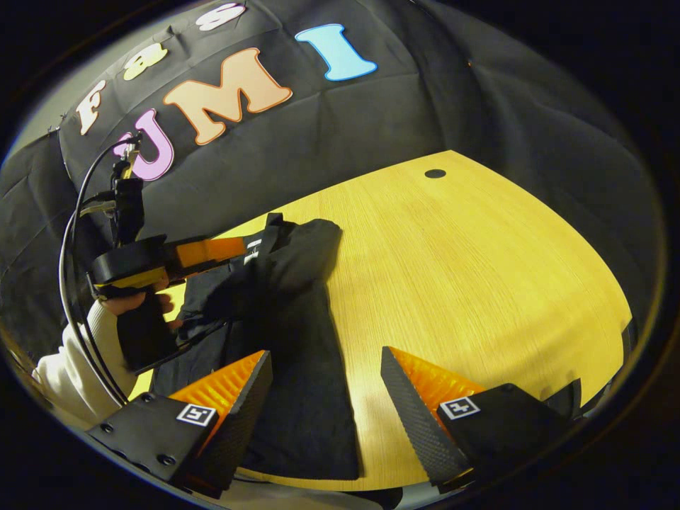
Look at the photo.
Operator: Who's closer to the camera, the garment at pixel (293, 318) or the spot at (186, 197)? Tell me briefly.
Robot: Closer: the garment at pixel (293, 318)
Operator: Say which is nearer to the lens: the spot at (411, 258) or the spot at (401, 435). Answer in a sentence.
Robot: The spot at (401, 435) is closer.
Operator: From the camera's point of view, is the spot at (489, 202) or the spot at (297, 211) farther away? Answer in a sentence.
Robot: The spot at (297, 211) is further.
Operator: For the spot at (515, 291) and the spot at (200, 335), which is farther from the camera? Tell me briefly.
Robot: The spot at (200, 335).
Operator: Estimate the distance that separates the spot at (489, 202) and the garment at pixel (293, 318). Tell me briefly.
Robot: Around 16.1 inches.
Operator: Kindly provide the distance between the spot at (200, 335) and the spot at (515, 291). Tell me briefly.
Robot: Close to 18.2 inches.
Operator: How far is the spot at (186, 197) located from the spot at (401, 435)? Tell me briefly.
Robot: roughly 37.2 inches
